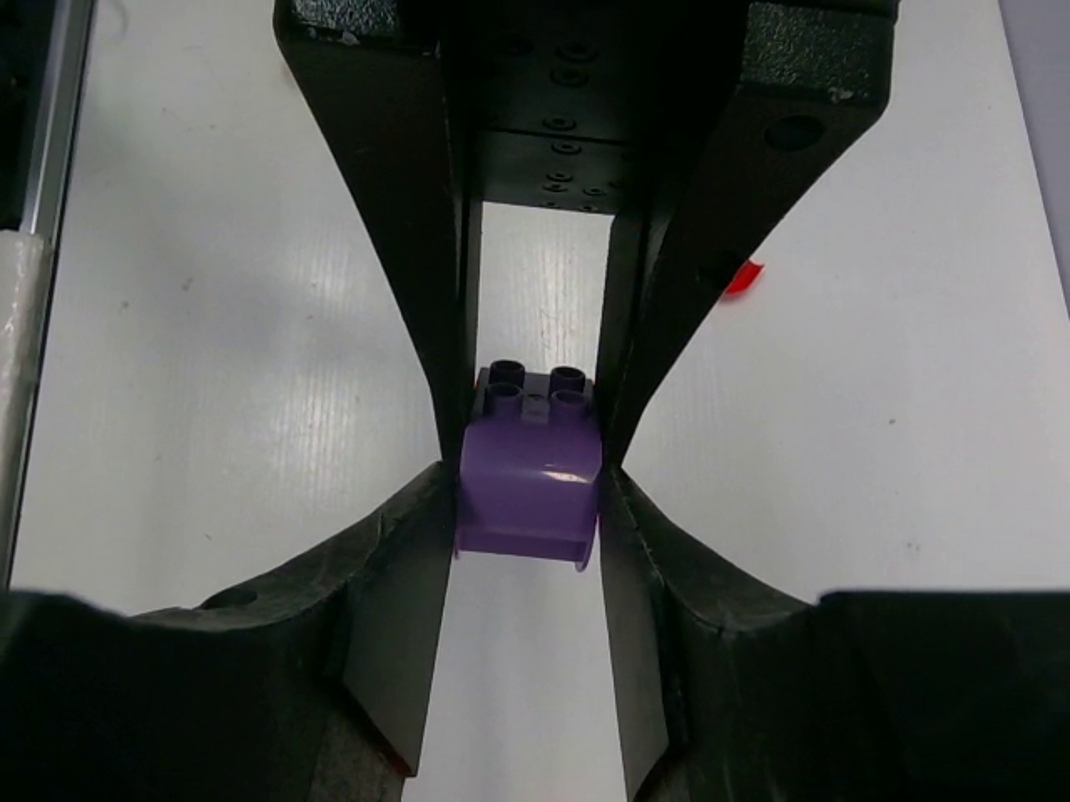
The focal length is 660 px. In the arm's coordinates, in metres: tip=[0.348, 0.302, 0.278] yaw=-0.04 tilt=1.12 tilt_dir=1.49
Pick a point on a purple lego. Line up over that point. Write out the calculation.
Purple lego: pixel (532, 485)
Going straight down, the gripper lands at: (525, 478)
Offset right in the image ≈ 0.001 m
Offset up in the image ≈ -0.002 m
Image right, in the arm's axes = (cos(yaw), sin(yaw)) = (cos(-0.04), sin(-0.04)) = (0.999, -0.040)
Image up, in the arm's axes = (-sin(yaw), cos(yaw)) = (0.040, 0.999)
Move = offset right × image right + offset up × image up = 0.001 × (0.999, -0.040) + (-0.002) × (0.040, 0.999) = (0.001, -0.002) m
New position = tip + move = (0.348, 0.302) + (0.001, -0.002) = (0.349, 0.300) m
Distance to move = √(0.001² + (-0.002)²) = 0.002 m
Lined up before moving (within 0.02 m)? 0.002 < 0.02, so yes
